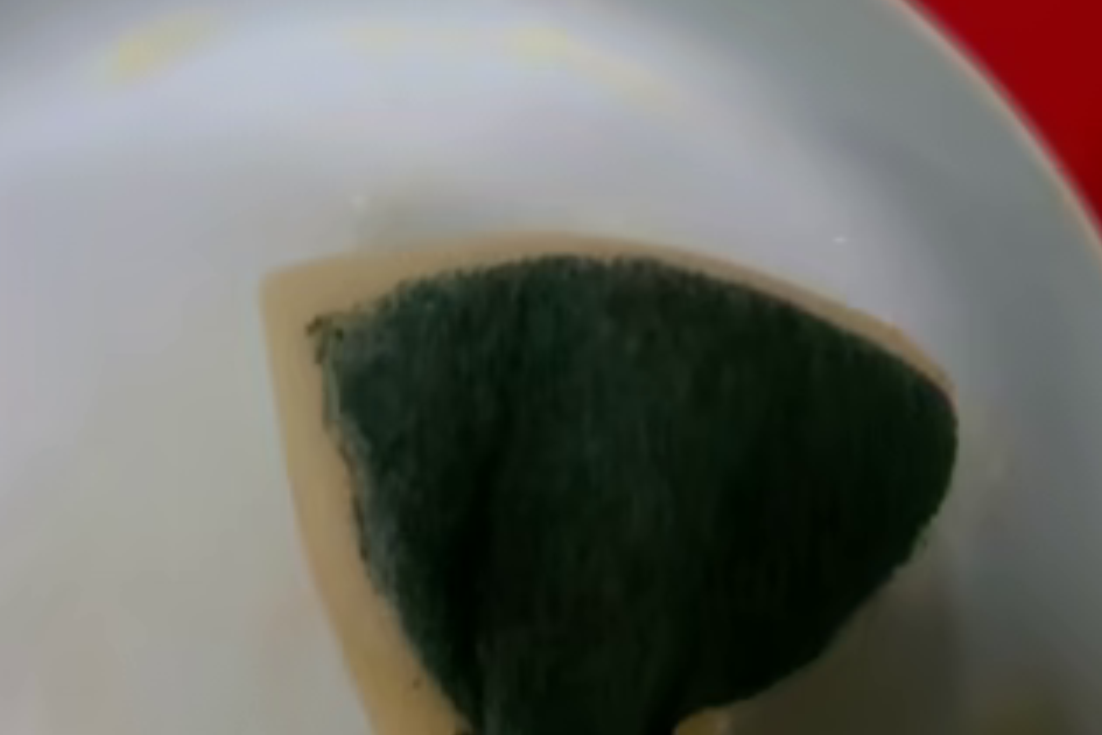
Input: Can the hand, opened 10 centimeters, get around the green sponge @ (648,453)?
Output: Yep
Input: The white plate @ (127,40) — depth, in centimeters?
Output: 12.0 centimeters
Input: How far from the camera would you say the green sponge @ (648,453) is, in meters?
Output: 0.104 meters
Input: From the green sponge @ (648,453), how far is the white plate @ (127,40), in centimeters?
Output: 7.1 centimeters
